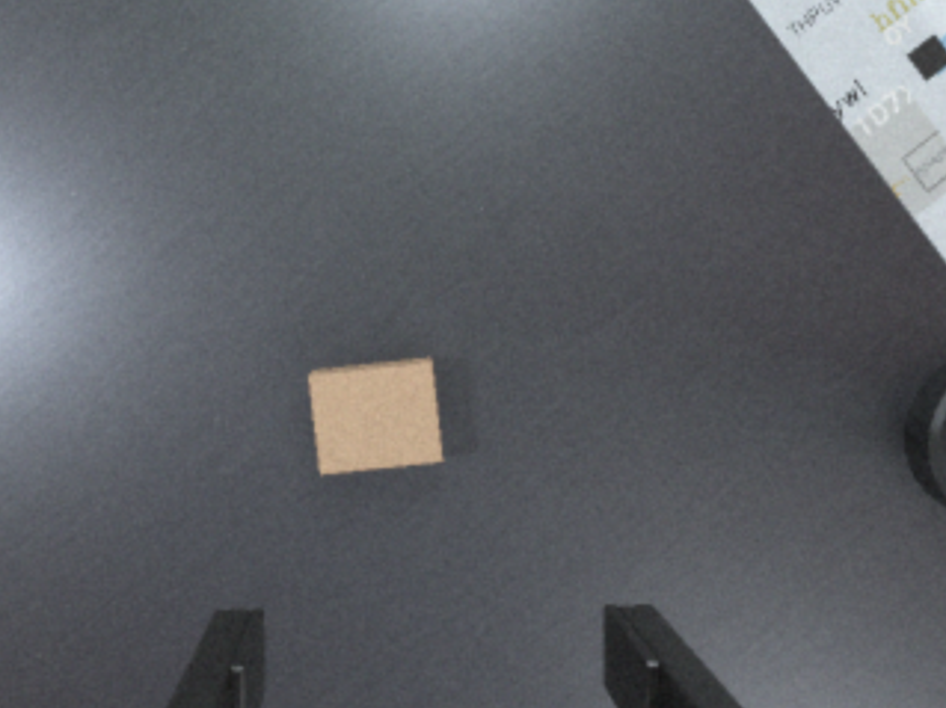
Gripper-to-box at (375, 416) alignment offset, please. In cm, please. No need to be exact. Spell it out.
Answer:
left one centimetre, up zero centimetres
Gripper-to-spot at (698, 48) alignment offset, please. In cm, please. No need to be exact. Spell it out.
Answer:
right fifteen centimetres, up nineteen centimetres
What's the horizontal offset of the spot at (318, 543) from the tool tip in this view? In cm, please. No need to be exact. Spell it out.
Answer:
left four centimetres
